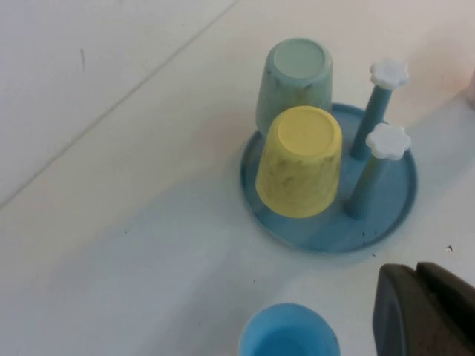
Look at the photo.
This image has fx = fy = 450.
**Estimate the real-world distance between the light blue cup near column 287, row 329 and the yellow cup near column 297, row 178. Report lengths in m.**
0.124 meters

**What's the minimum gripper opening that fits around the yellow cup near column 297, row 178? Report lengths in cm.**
6.7 centimeters

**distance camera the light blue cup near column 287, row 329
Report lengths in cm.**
36.6 centimeters

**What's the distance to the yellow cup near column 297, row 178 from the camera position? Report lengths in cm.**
37.0 centimeters

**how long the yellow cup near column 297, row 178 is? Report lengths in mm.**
102 millimeters

